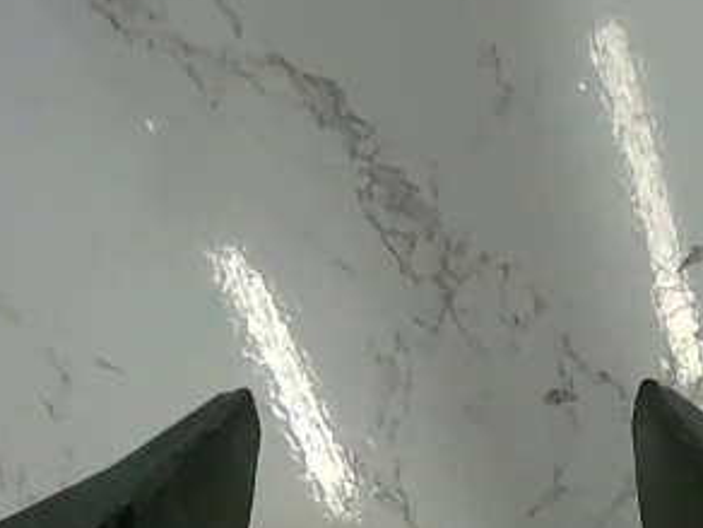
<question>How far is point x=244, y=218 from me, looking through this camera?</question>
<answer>Roughly 27 cm.</answer>
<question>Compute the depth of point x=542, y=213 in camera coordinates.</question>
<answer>28 cm, roughly.</answer>
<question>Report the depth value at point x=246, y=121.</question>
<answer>About 26 cm.</answer>
